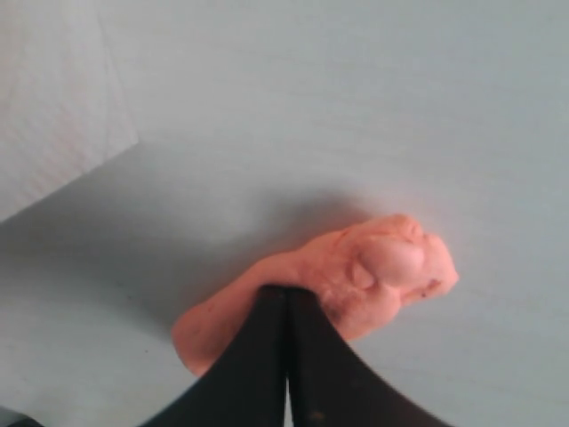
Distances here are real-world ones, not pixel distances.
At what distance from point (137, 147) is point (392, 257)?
6.5cm

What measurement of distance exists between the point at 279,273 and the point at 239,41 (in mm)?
55

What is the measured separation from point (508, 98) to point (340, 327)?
6.4 cm

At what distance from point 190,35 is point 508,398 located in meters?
0.13

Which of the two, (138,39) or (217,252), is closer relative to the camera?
(138,39)

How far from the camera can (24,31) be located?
0.275 feet

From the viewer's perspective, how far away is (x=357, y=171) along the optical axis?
0.342ft

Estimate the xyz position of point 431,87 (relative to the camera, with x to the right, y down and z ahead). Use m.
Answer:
(0.032, -0.023, 0.095)

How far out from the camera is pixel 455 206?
4.18 inches

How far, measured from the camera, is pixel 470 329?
12.2cm

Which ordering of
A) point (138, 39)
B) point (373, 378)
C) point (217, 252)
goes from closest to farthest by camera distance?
point (373, 378), point (138, 39), point (217, 252)

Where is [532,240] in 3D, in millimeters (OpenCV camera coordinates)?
(61, 11, 108)

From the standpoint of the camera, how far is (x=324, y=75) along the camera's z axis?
0.314 feet

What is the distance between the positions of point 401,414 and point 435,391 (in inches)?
3.15

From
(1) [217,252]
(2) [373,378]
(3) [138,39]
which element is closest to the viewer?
(2) [373,378]

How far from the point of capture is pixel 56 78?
0.09 m

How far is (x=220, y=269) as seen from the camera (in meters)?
0.12

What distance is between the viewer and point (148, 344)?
13.5cm

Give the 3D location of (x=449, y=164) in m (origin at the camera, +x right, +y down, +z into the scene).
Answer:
(0.038, -0.007, 0.102)

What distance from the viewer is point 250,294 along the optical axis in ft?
0.37

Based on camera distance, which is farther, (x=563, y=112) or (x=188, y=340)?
(x=188, y=340)

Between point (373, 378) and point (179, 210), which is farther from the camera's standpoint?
point (179, 210)

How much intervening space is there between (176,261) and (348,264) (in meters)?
0.05
